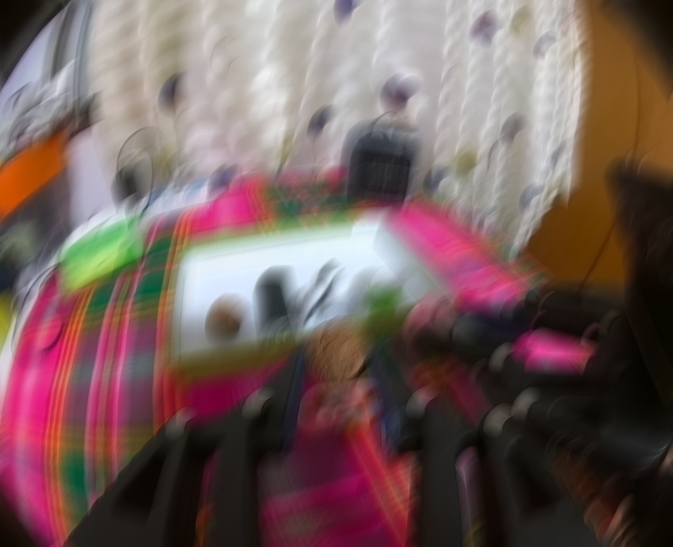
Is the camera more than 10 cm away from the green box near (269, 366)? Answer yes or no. Yes.
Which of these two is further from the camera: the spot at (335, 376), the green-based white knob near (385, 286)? It would be the green-based white knob near (385, 286).
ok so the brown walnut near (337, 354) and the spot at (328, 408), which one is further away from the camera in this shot It would be the spot at (328, 408).
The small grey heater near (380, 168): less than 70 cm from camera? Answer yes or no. Yes.
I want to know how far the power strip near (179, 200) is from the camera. Its depth is about 34.8 cm.
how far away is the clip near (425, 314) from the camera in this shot About 12.9 cm from the camera.
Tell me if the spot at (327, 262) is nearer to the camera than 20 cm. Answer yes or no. No.
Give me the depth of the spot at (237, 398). Estimated at 16.1 cm.
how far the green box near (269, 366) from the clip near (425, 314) Around 11.6 cm.
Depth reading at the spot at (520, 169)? 63.5 cm.
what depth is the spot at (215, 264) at Its depth is about 26.4 cm.
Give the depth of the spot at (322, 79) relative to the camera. Roughly 36.7 cm from the viewpoint.
